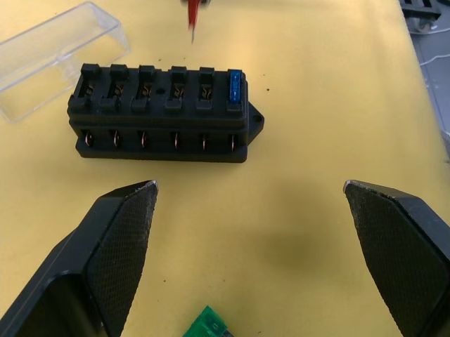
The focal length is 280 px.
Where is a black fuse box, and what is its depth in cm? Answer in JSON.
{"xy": [143, 112], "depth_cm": 13.4}
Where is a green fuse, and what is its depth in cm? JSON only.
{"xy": [208, 324], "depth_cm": 11.0}
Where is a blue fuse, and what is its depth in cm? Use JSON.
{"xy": [235, 74], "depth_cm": 13.9}
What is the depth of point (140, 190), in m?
0.085
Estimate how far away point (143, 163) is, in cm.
15.2
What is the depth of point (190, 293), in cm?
11.9
